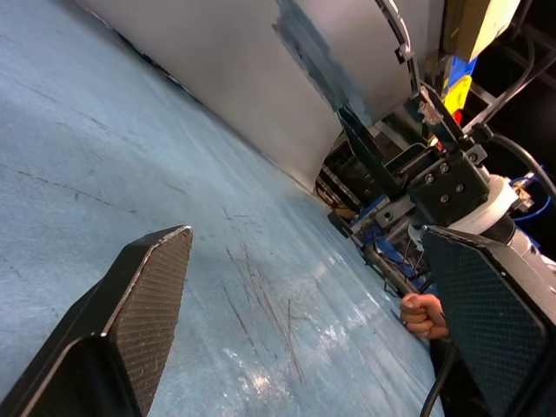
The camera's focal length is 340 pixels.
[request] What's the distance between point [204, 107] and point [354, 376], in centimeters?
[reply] 55.7
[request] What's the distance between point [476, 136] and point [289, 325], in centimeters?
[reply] 16.8
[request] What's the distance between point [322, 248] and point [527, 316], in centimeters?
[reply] 49.3
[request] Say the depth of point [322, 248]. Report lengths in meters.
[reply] 0.552
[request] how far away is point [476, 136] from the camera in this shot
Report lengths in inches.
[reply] 8.2
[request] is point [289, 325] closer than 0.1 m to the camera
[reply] no
